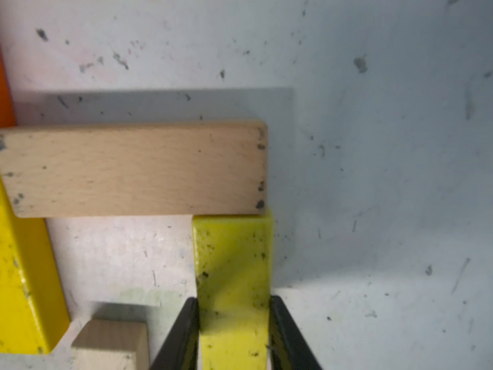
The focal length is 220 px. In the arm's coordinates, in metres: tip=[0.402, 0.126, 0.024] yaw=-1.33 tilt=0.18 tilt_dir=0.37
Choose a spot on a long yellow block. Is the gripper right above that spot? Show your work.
Long yellow block: pixel (232, 240)
Going straight down, the gripper lands at: (229, 306)
Error right in the image ≈ 0.001 m
Error up in the image ≈ 0.034 m
Image right, in the arm's axes = (cos(yaw), sin(yaw)) = (cos(-1.33), sin(-1.33)) = (0.238, -0.971)
Image up, in the arm's axes = (-sin(yaw), cos(yaw)) = (0.971, 0.238)
Move = error right · image right + error up · image up = 0.001 · (0.238, -0.971) + 0.034 · (0.971, 0.238) = (0.033, 0.007) m
Target = tip + move = (0.402, 0.126) + (0.033, 0.007) = (0.435, 0.133) m
Distance to move = √(0.033² + 0.007²) = 0.034 m
Lined up (within 0.02 m)? 0.034 ≥ 0.02, so no
